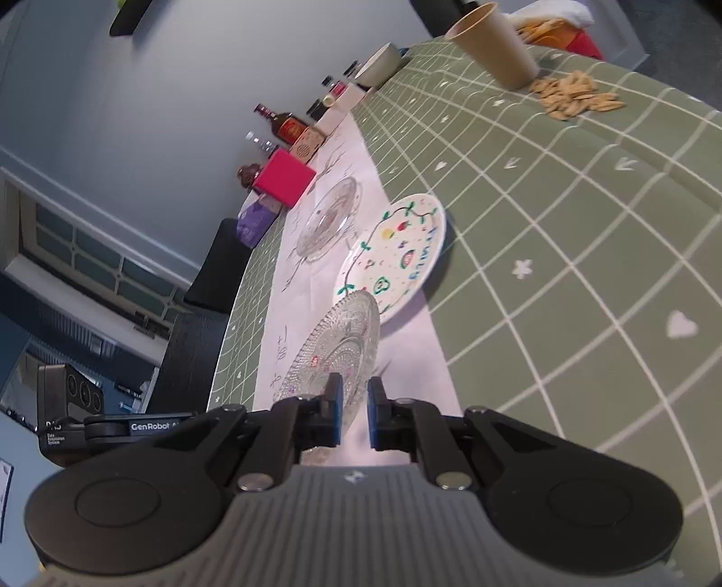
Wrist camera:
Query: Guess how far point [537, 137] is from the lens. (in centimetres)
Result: 22.0 cm
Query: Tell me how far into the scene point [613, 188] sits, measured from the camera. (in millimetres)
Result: 148 mm
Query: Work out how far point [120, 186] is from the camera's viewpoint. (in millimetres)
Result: 1102 mm
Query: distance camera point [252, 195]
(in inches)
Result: 36.8 in
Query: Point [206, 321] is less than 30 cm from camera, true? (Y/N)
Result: N
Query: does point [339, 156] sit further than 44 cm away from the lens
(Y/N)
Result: Y
